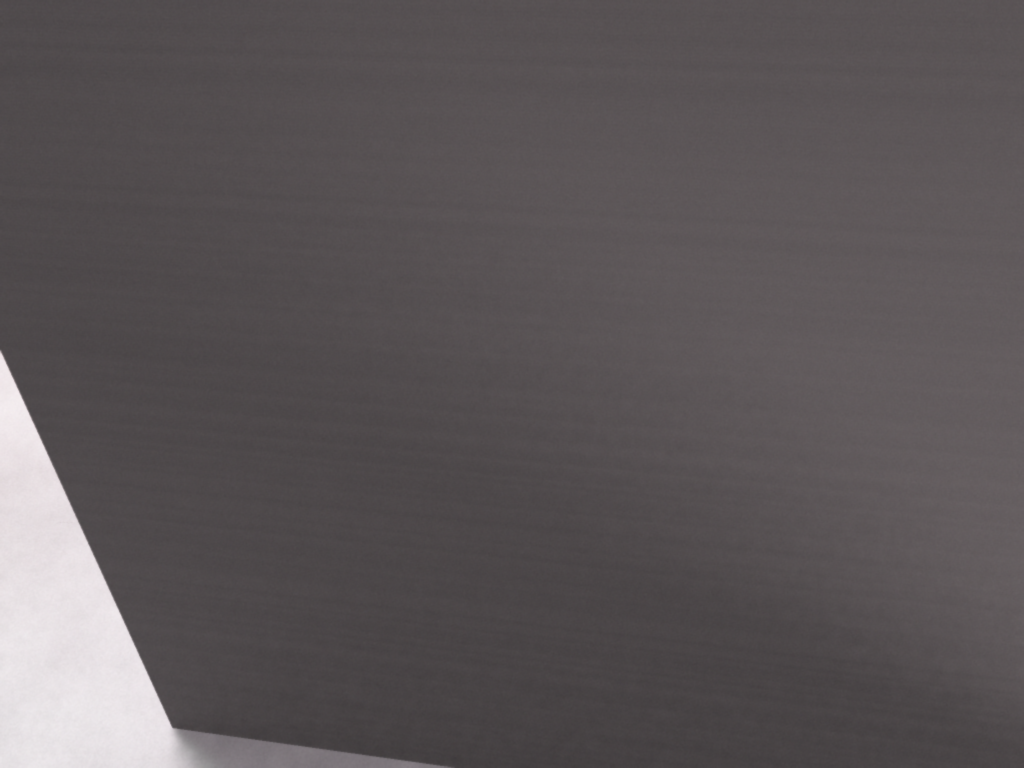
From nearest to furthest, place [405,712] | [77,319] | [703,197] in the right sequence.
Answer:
[703,197] → [77,319] → [405,712]

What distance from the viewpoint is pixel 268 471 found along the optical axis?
0.594ft

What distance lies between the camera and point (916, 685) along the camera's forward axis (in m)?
0.190

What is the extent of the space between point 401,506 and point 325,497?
16 mm

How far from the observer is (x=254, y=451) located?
17.8 centimetres

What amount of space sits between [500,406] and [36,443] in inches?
10.29

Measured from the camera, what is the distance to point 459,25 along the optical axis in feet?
0.398

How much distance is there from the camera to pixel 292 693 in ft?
0.757

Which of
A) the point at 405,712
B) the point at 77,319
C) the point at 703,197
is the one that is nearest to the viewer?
the point at 703,197

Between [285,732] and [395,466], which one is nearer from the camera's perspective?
[395,466]

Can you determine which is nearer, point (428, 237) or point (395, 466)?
point (428, 237)

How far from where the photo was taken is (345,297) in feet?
0.498

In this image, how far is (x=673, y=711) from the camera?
0.209m

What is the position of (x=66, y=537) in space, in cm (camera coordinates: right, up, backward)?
(-15.2, -5.2, -30.9)

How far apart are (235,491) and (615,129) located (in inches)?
4.32

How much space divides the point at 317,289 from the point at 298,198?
0.055ft

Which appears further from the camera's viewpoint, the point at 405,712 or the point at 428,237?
the point at 405,712

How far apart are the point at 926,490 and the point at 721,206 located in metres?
0.066

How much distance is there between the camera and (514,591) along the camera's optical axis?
0.630 feet

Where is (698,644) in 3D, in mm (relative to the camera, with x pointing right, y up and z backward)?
(40, -56, -193)

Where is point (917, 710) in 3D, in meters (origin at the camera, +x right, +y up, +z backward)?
(0.087, -0.070, -0.195)

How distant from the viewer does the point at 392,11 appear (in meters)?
0.122

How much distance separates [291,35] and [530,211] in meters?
0.042
